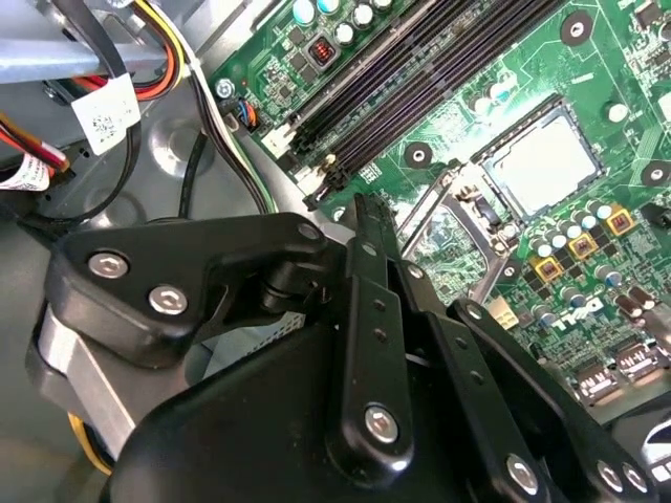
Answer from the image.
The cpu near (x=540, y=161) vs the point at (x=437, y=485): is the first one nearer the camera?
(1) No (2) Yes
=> 1
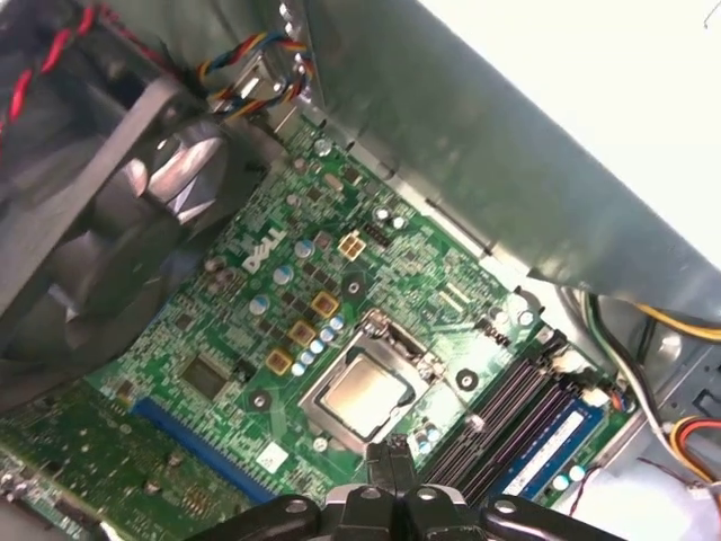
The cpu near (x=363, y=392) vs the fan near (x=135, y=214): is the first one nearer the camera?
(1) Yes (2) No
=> 2
